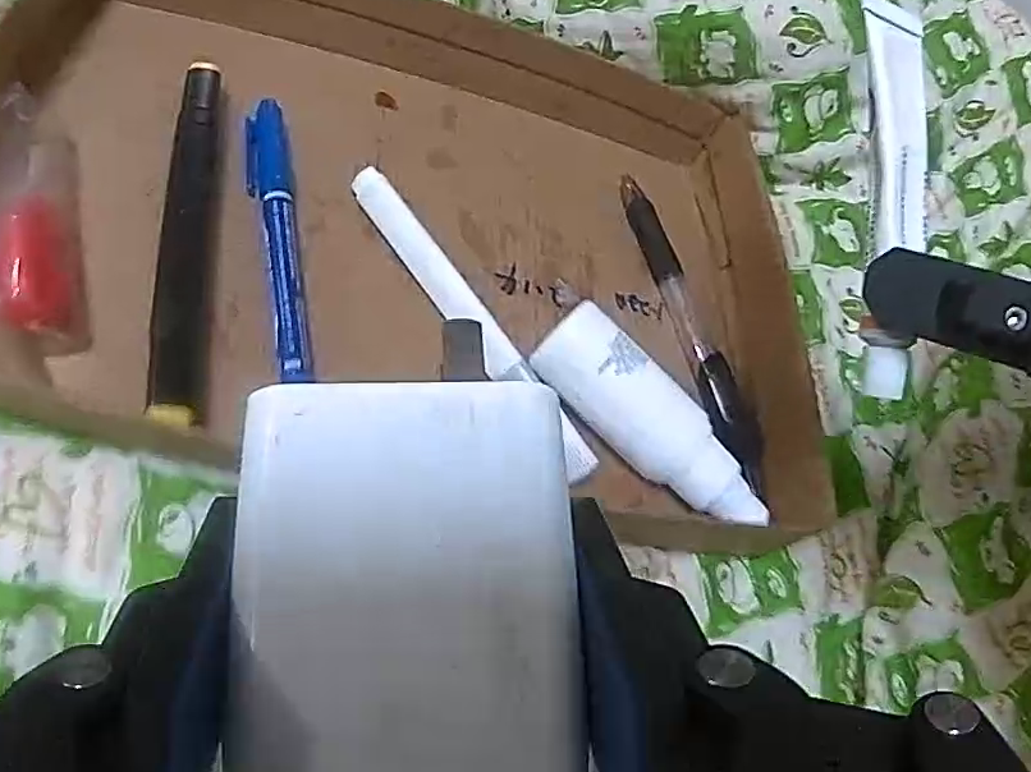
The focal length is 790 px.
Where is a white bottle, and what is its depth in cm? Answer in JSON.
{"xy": [629, 400], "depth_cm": 23.6}
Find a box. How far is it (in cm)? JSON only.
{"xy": [508, 134], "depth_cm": 32.8}
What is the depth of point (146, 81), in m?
0.28
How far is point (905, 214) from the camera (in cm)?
15.6
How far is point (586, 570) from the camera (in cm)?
9.6
